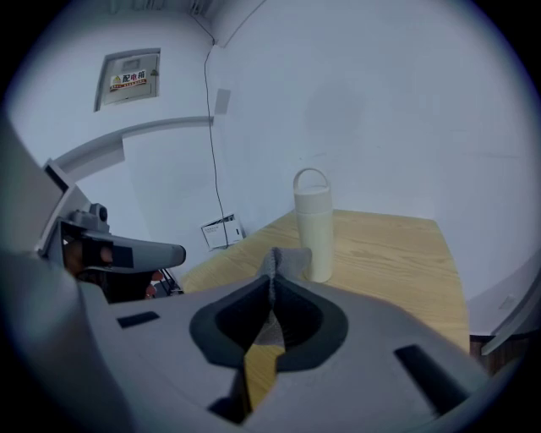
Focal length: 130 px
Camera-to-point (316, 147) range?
The estimated depth of point (316, 147) from the camera is 49.6 centimeters.
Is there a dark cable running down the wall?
Yes, a thin dark cable runs down the wall.
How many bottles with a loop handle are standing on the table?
There is one bottle with a loop handle on the table.
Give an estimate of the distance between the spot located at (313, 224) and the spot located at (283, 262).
The distance of the spot located at (313, 224) from the spot located at (283, 262) is about 8.6 centimeters.
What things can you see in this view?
I can see a wooden table, a pale bottle with a loop handle, the gripper, white walls, a hanging cable, and a wall panel with a sign on it.
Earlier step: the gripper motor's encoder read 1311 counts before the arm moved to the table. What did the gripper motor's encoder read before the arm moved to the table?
1311 counts
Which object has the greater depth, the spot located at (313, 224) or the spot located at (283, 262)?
Given the spot located at (313, 224) and the spot located at (283, 262), the farther one from the lens is the spot located at (313, 224).
